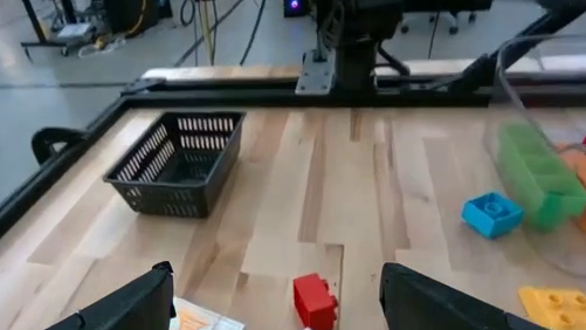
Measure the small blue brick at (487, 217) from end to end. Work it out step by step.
True span ≈ 4.0 cm
Endpoints: (476, 229), (507, 198)
Span in pixels = sqrt((507 - 476)^2 + (229 - 198)^2) = 44 px
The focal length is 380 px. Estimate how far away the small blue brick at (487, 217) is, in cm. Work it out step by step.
Depth = focal length * true span / span in pixels = 380 * 4.0 / 44 = 34.5 cm
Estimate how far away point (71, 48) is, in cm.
417.0
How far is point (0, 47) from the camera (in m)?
4.590
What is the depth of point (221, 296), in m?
0.317
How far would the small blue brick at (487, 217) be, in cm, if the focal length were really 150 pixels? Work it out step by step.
Depth = focal length * true span / span in pixels = 150 * 4.0 / 44 = 13.6 cm
